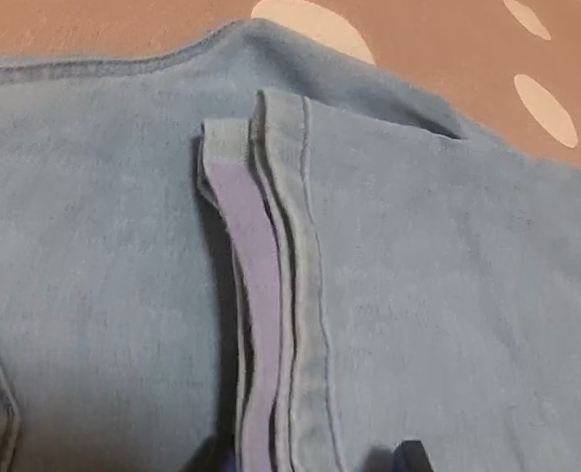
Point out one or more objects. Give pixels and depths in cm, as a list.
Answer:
- leg hems [278,285]: 12.8 cm

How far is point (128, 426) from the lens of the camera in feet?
0.33

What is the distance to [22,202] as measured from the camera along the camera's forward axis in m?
0.11

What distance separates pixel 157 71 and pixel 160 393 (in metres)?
0.10

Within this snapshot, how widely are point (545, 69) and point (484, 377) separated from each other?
1.116ft

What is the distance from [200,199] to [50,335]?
5.7 cm

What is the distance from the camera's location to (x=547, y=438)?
14.8 centimetres

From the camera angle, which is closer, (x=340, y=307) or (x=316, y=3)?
(x=340, y=307)

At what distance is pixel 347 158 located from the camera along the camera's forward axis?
0.518 feet

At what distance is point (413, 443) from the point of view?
109 mm

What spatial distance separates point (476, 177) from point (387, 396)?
0.332 feet

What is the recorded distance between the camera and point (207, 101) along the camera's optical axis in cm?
15.5

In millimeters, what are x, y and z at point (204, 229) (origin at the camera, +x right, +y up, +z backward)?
(-23, 2, -137)

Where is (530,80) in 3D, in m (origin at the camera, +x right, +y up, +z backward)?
(0.180, 0.127, -0.344)

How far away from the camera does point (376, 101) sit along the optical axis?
17.6 centimetres

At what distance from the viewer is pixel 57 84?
0.434ft

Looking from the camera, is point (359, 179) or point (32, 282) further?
point (359, 179)

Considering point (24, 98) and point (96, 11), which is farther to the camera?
point (96, 11)
